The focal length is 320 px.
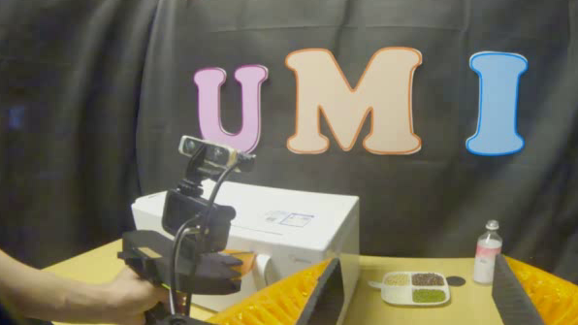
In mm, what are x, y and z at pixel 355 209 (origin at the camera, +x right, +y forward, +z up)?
(139, 656, -115)

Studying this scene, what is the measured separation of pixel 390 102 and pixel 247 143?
44.3 centimetres

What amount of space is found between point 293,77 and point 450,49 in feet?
1.423

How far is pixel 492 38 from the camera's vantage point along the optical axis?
588mm

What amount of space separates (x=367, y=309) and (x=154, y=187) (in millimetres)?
900

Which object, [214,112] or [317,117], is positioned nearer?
[317,117]

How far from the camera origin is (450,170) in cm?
70.6

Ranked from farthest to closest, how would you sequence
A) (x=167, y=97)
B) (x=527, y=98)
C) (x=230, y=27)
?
(x=167, y=97) > (x=230, y=27) > (x=527, y=98)

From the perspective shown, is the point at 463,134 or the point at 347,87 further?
the point at 347,87

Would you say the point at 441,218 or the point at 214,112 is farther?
the point at 214,112

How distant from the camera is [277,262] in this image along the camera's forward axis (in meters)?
0.474

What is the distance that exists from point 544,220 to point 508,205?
132 millimetres

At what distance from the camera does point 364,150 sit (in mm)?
789

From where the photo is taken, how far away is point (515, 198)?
0.642 metres

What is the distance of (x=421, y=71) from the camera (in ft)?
2.254

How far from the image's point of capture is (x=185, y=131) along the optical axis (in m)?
1.028

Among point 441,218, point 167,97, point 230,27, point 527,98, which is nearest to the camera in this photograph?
point 527,98

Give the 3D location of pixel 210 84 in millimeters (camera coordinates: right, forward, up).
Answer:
(-266, 954, 263)

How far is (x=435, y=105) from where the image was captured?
2.258ft

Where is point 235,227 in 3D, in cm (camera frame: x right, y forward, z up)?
(-10.0, 52.6, -12.5)

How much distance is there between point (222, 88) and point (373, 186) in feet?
1.867

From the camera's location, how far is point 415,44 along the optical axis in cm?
68.1

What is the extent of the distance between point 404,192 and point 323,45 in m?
0.503
